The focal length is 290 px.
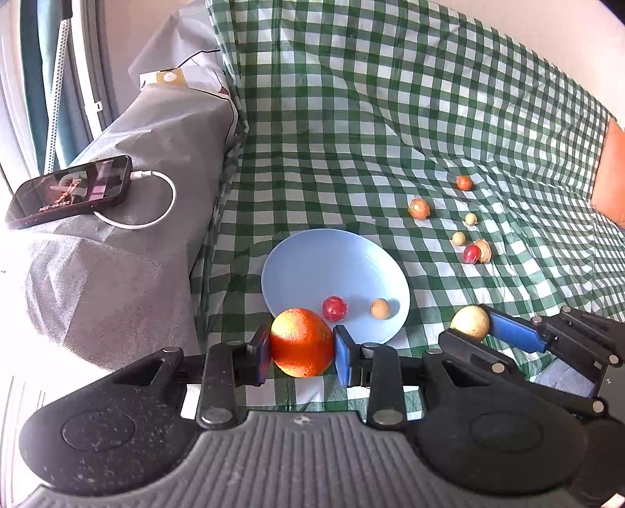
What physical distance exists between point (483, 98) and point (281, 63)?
55.5cm

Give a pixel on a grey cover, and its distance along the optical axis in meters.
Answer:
(129, 250), 0.223 meters

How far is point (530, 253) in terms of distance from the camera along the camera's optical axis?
0.475m

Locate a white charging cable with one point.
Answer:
(174,197)

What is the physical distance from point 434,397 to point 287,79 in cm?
67.6

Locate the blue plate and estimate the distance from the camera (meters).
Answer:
(313, 262), 0.410 meters

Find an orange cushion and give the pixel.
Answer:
(611, 176)

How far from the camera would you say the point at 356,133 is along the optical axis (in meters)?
0.624

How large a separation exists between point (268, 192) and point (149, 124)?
246mm

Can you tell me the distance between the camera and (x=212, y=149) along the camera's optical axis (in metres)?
0.420

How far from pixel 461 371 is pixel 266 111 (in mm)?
663

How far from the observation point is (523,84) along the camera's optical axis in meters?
0.556

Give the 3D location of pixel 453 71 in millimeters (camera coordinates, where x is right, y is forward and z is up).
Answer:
(390, 568, 493)

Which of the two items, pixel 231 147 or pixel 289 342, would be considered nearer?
pixel 289 342

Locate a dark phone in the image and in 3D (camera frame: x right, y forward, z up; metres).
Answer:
[70,192], at (-0.232, 0.214, 0.068)

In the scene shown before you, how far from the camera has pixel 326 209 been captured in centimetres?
50.5

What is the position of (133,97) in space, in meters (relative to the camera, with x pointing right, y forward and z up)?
(-0.571, 0.733, 0.545)

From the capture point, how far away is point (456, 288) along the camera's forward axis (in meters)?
0.419

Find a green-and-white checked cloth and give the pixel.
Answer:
[352, 117]

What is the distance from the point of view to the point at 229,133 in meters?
0.539

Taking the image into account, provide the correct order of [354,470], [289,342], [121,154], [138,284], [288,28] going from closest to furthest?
[354,470] < [289,342] < [138,284] < [121,154] < [288,28]

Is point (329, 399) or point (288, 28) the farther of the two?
point (288, 28)

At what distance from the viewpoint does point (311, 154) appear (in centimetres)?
61.6
